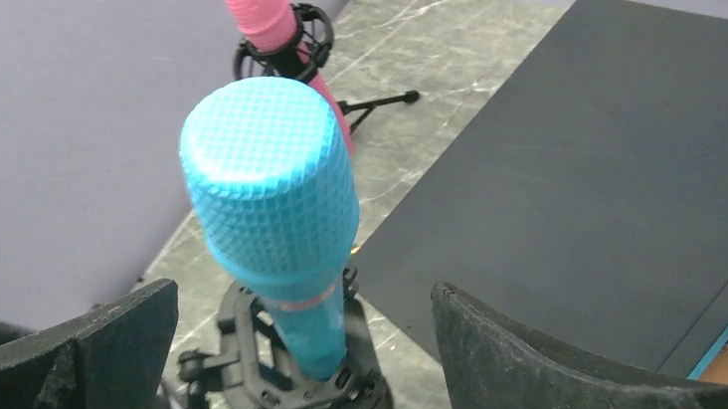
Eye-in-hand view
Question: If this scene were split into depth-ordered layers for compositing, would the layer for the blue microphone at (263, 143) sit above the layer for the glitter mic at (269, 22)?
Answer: Yes

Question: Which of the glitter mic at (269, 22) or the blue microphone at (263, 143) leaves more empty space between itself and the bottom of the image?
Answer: The glitter mic

